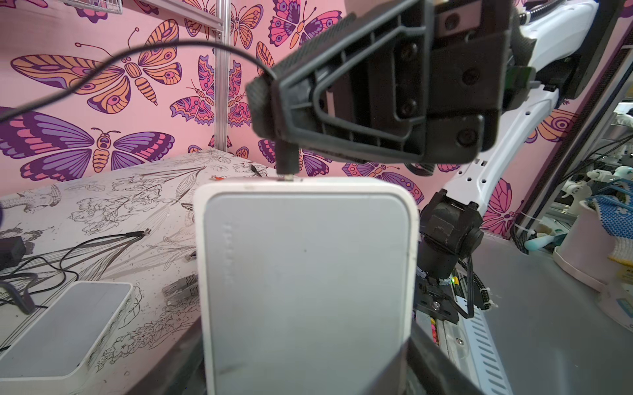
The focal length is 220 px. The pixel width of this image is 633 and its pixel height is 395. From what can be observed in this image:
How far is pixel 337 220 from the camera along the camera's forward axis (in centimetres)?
6.7

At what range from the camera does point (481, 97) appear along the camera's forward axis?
3.66 inches

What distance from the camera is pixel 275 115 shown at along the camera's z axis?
0.066 meters

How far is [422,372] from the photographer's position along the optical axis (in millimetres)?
66

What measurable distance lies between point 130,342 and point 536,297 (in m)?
0.673

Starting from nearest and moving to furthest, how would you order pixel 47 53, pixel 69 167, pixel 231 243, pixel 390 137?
pixel 231 243 → pixel 390 137 → pixel 47 53 → pixel 69 167

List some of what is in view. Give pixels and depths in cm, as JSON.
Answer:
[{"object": "small black barrel plug", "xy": [286, 159], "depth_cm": 7.6}]

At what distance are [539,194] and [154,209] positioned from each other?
35.85 inches

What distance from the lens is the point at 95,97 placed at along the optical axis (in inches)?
20.53

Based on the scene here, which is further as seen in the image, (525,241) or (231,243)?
(525,241)

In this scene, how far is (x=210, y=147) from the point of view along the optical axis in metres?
0.883

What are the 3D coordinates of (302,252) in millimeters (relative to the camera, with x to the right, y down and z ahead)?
(-1, 17, 68)

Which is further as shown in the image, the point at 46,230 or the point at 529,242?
the point at 529,242

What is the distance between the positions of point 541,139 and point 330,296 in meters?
0.765

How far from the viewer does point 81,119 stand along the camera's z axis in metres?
0.508

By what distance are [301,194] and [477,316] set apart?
0.458 m

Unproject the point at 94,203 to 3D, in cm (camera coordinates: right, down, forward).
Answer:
(-42.3, 2.0, 45.0)

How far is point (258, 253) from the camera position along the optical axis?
2.67 inches
